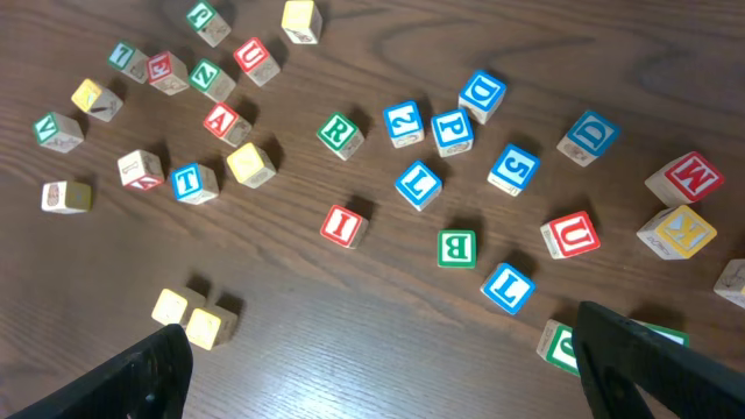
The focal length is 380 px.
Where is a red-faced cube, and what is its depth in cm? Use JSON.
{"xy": [570, 236], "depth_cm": 29.6}
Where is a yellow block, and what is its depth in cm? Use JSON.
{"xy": [683, 231], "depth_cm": 28.0}
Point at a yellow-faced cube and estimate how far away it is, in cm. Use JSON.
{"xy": [252, 168], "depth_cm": 36.1}
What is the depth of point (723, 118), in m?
0.32
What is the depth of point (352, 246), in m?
0.34
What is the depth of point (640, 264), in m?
0.31
